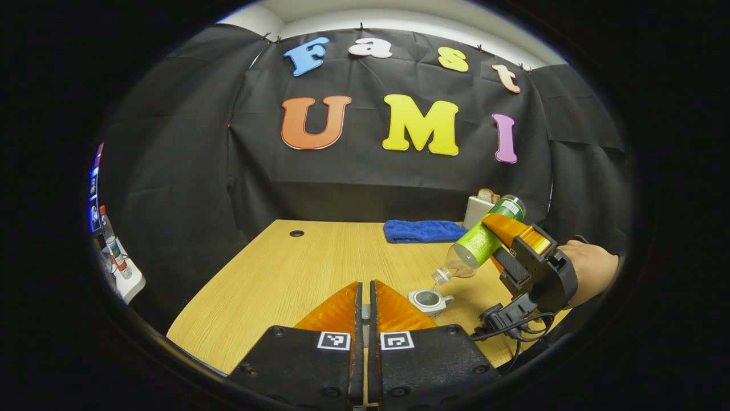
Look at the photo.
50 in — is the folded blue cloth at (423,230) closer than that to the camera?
Yes
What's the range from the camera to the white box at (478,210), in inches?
24.2
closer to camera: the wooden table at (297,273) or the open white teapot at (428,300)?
open white teapot
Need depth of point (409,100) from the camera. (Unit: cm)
65.0
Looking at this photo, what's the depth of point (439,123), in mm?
670
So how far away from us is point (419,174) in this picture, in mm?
716
